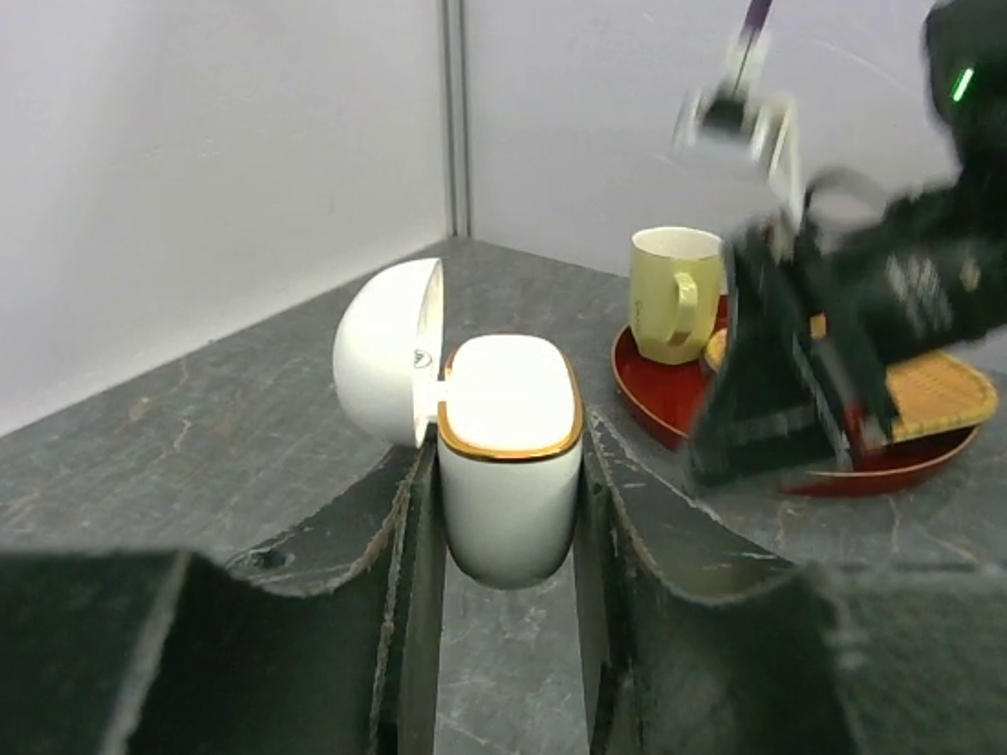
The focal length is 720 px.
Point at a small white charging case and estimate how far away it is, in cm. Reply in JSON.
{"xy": [506, 404], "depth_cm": 11.3}
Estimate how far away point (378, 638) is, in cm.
6.5
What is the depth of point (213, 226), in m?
0.724
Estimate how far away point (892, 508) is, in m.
0.501
